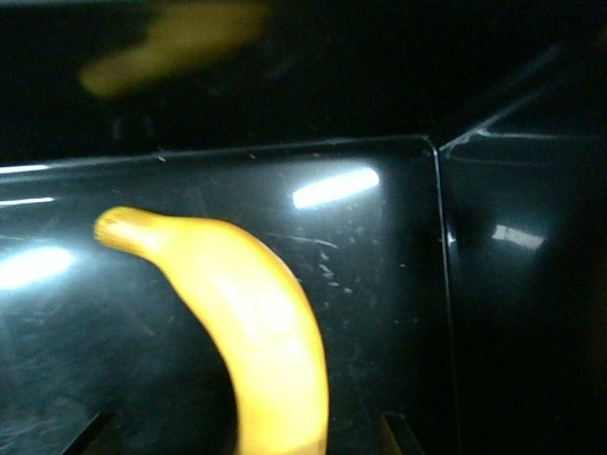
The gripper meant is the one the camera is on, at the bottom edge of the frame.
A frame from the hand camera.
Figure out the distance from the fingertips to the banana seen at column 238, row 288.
2.3 inches

